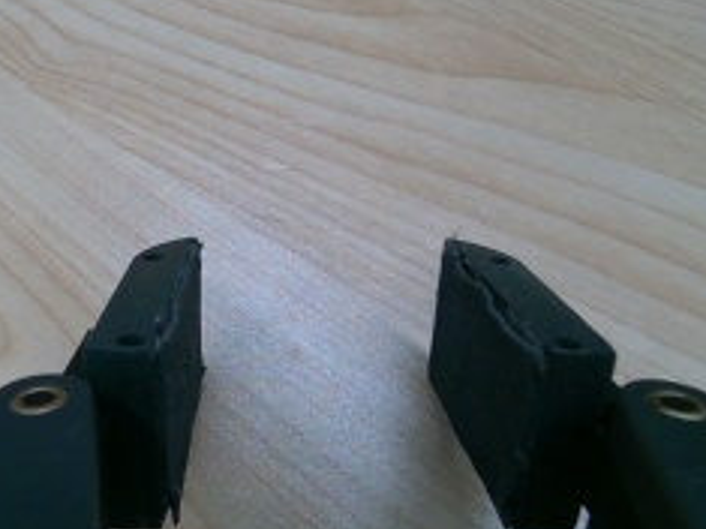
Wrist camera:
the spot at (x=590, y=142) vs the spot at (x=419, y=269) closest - The spot at (x=419, y=269)
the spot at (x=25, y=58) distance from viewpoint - 5.9 in
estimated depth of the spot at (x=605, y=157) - 5.7 in
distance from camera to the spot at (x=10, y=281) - 4.5 in
